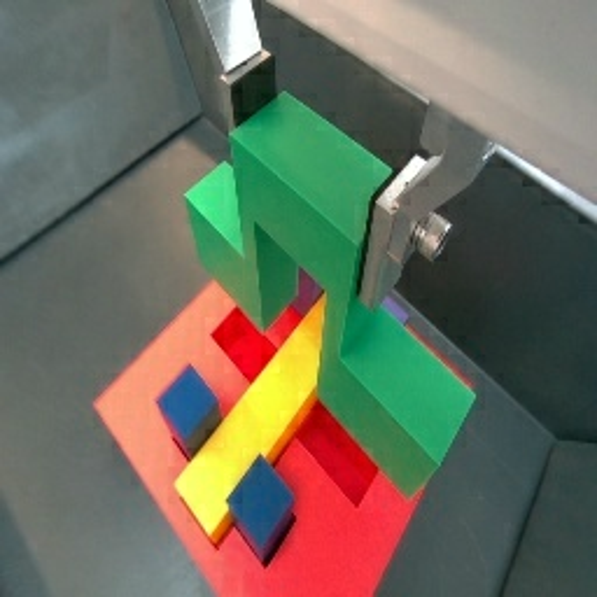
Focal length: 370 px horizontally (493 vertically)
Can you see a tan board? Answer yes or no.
no

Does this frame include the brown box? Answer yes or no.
no

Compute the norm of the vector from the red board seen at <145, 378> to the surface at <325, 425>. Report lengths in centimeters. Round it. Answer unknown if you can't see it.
roughly 16 cm

